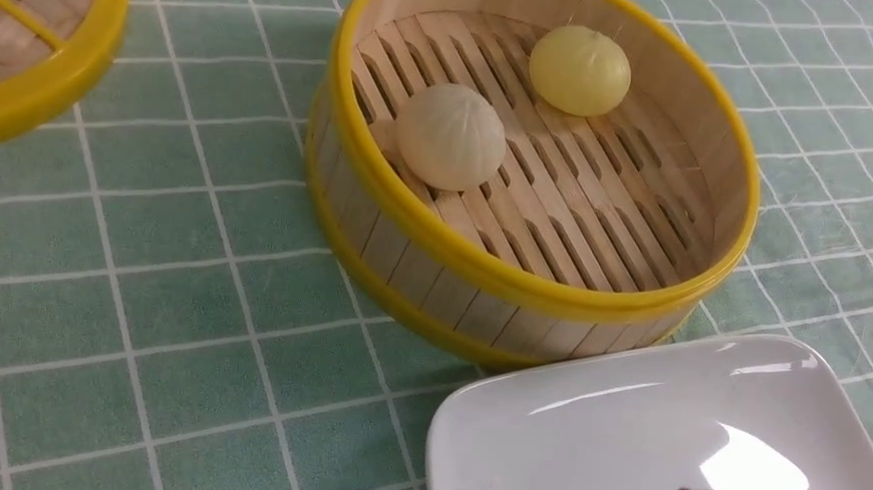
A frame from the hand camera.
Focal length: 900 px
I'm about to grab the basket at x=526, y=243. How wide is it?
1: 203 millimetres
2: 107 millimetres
1

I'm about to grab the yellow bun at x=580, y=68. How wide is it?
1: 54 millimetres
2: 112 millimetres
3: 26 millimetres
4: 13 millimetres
1

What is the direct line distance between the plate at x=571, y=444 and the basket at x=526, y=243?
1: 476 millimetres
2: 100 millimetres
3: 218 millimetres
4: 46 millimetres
2

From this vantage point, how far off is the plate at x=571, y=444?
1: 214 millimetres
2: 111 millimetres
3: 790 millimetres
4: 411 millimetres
4

